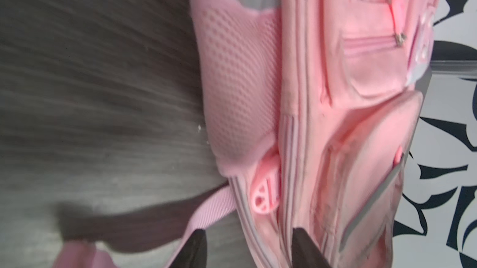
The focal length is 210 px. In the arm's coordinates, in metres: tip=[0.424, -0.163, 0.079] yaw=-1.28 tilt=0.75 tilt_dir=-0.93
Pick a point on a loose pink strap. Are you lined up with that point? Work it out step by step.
Loose pink strap: at (89, 262)
Going straight down, the gripper lands at: (182, 187)
Gap right in the picture ≈ -0.055 m
Gap up in the picture ≈ -0.019 m
Picture right, in the arm's axes = (cos(yaw), sin(yaw)) = (cos(-1.28), sin(-1.28)) = (0.287, -0.958)
Picture up, in the arm's axes = (-sin(yaw), cos(yaw)) = (0.958, 0.287)
Move = gap right × picture right + gap up × picture up = -0.055 × (0.287, -0.958) + (-0.019) × (0.958, 0.287) = (-0.034, 0.047) m
New position = tip + move = (0.424, -0.163) + (-0.034, 0.047) = (0.390, -0.116) m
Length of the move = √((-0.034)² + 0.047²) = 0.058 m
Lined up (within 0.02 m)? 0.058 ≥ 0.02, so no
